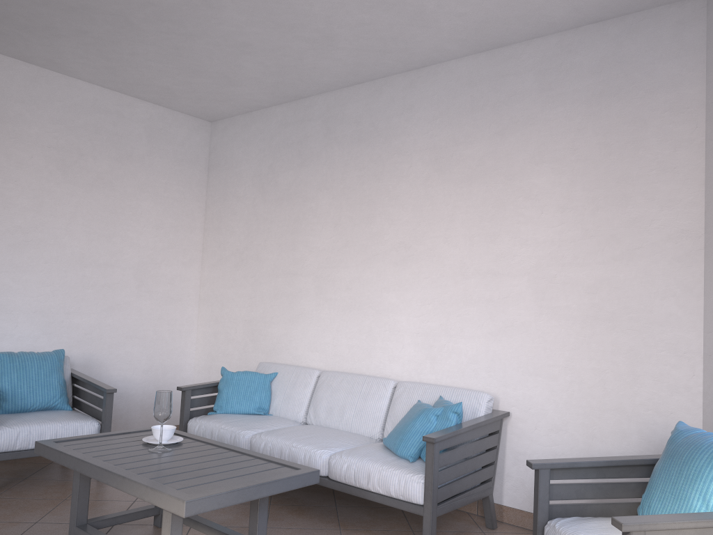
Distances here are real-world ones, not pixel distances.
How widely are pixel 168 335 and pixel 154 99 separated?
2040mm

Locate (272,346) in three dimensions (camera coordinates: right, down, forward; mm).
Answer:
(-681, 642, 5015)

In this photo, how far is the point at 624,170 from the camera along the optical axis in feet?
11.0

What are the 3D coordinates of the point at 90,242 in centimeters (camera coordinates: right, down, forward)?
(-212, -20, 493)

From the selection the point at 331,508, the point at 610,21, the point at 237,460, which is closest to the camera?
the point at 237,460

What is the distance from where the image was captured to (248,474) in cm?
265

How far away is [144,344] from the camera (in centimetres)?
528

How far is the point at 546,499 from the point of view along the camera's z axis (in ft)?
8.41

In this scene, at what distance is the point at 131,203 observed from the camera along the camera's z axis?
520cm

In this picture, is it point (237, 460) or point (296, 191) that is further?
point (296, 191)

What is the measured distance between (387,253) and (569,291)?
1330 millimetres

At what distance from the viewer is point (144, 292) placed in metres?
5.29

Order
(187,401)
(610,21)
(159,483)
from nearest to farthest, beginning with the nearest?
1. (159,483)
2. (610,21)
3. (187,401)

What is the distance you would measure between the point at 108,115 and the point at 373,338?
286 cm

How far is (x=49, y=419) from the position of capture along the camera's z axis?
12.9ft

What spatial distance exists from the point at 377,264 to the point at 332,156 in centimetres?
97

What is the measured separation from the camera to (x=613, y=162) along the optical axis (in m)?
3.40

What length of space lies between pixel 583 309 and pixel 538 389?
20.8 inches

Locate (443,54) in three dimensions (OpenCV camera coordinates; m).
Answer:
(0.57, -1.40, 4.06)

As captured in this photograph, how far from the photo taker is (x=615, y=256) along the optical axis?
3.34m

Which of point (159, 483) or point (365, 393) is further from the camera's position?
point (365, 393)

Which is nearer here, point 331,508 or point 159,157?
point 331,508

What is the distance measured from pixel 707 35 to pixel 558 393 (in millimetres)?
2024
